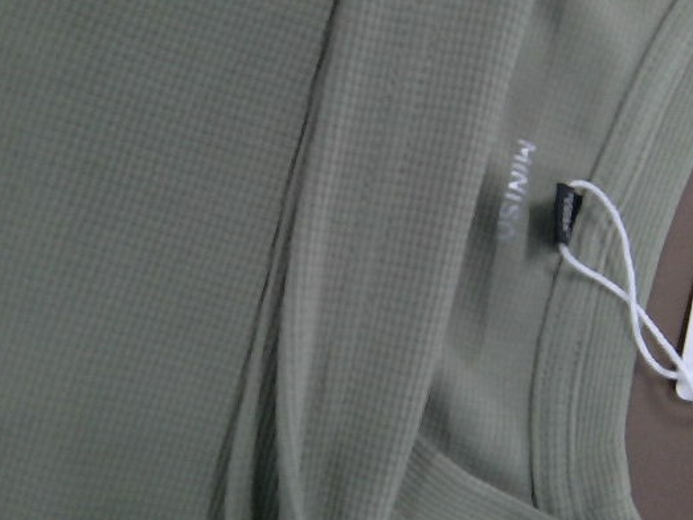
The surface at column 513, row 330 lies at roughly 0.153 m from the camera.
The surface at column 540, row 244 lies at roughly 0.151 m from the camera.
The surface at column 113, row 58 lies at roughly 0.136 m from the camera.
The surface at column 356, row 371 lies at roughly 0.144 m from the camera.
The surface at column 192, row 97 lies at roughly 0.138 m from the camera.
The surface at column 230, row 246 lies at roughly 0.141 m from the camera.
